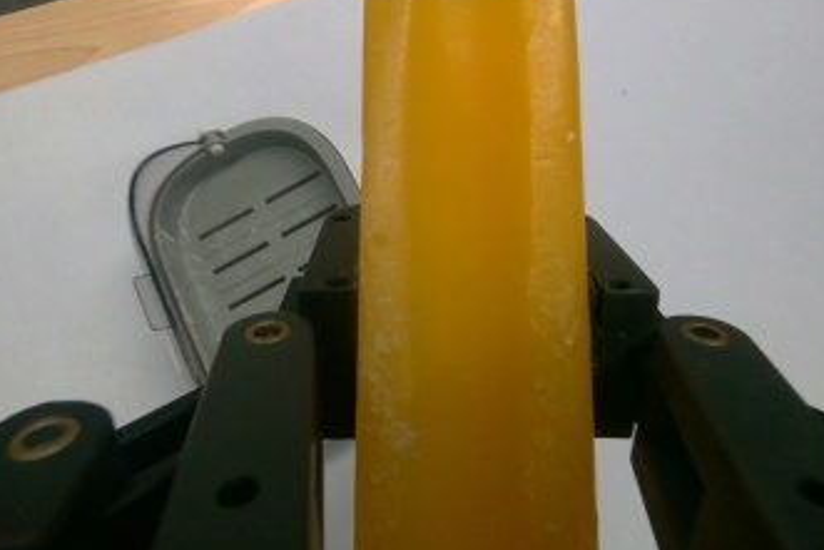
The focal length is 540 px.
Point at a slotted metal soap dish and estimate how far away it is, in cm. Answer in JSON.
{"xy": [235, 192], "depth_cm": 22.6}
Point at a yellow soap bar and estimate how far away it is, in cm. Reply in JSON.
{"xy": [474, 491], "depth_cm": 6.4}
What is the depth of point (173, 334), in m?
0.212
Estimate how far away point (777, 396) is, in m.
0.062
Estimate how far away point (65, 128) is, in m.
0.260
